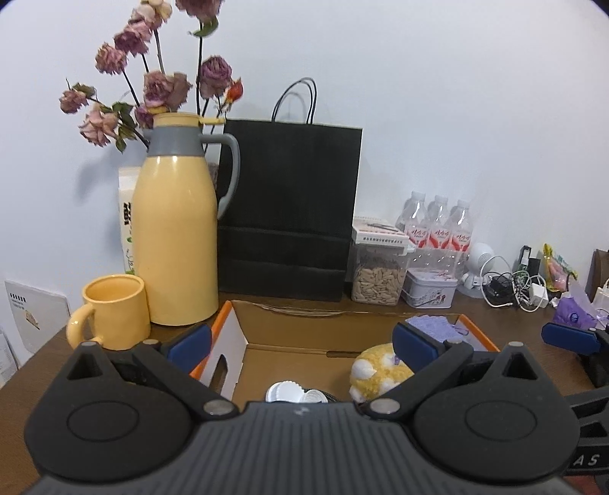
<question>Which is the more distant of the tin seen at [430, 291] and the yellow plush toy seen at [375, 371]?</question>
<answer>The tin</answer>
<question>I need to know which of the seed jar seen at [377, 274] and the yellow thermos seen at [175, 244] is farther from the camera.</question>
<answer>The seed jar</answer>
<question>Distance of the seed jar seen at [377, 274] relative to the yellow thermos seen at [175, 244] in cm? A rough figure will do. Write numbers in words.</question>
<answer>Thirty-six centimetres</answer>
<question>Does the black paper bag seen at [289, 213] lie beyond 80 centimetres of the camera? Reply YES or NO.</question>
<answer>NO</answer>
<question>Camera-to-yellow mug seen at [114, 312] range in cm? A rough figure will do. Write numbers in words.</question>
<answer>Thirty centimetres</answer>
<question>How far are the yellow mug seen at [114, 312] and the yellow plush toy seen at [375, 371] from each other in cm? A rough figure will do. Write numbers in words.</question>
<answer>Thirty-one centimetres</answer>
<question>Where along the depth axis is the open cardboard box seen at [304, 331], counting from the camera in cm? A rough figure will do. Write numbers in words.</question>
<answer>Thirty-six centimetres</answer>
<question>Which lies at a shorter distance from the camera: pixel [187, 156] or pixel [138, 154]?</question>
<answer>Pixel [187, 156]</answer>
